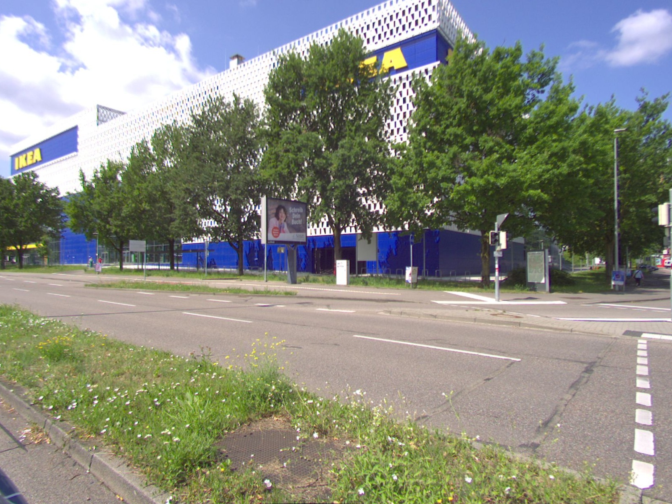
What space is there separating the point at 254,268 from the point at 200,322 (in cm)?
4669

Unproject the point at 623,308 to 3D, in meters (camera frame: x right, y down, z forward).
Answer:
(11.04, 2.13, 16.86)

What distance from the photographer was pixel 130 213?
138 feet

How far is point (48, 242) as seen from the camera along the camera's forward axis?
58.4 meters

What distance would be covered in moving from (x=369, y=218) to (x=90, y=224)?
3843 cm

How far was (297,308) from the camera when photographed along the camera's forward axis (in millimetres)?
14306

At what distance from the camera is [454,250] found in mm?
45999

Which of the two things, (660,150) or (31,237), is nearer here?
(660,150)

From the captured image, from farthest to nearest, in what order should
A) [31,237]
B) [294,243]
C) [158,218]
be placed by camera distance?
[31,237] → [158,218] → [294,243]

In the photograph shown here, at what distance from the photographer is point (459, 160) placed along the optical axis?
23.7 meters

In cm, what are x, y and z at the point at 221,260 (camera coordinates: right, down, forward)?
(-1686, 124, 6043)

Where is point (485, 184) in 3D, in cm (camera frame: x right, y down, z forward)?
(774, -339, 2224)

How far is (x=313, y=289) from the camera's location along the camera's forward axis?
24716 millimetres

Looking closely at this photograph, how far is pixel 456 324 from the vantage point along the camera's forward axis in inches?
403

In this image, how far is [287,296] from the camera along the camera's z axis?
19.2 m

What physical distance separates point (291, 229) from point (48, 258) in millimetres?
49908

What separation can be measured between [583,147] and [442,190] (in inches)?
287

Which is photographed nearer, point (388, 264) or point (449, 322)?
point (449, 322)

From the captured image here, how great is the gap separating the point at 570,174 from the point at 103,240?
162ft

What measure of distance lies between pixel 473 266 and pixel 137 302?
42308 mm

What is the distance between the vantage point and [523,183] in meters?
22.4

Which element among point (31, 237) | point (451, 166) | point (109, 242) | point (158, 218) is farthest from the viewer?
point (31, 237)
